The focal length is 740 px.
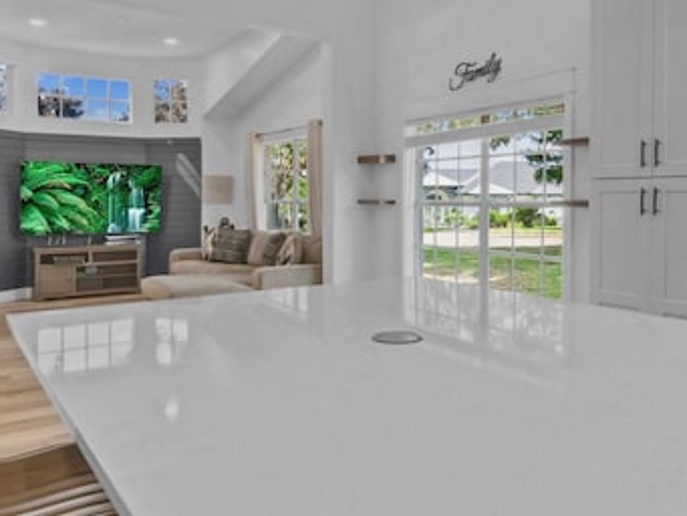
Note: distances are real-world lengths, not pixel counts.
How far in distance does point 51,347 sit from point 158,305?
0.67 metres

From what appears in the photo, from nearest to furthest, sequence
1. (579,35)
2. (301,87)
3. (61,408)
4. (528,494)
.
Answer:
(528,494), (61,408), (579,35), (301,87)

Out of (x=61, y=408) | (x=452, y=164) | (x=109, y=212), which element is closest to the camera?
(x=61, y=408)

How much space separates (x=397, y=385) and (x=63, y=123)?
31.3 feet

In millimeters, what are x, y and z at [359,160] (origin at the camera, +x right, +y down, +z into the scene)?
(158, -886, 6741)

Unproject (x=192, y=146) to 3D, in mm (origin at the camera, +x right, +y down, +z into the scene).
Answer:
(-2085, -1559, 10588)

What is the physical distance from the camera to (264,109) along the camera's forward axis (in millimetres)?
9616

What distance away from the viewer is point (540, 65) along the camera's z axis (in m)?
4.96

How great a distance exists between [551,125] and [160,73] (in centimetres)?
692

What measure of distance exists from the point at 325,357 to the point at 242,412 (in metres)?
0.42

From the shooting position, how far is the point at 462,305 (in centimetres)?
231

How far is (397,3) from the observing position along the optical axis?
6.54 m

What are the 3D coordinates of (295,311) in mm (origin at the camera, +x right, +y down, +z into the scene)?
(-145, 166, 2309)

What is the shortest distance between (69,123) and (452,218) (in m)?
6.08

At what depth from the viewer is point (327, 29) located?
6.66 metres

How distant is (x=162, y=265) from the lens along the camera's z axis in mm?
10701

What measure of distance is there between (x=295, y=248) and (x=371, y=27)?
7.66 ft

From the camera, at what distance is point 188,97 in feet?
34.7

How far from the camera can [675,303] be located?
3.39m

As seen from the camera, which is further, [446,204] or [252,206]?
[252,206]

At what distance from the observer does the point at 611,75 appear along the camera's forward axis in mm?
3688

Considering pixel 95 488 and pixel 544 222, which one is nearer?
pixel 95 488

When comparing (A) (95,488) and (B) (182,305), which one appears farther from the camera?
(B) (182,305)
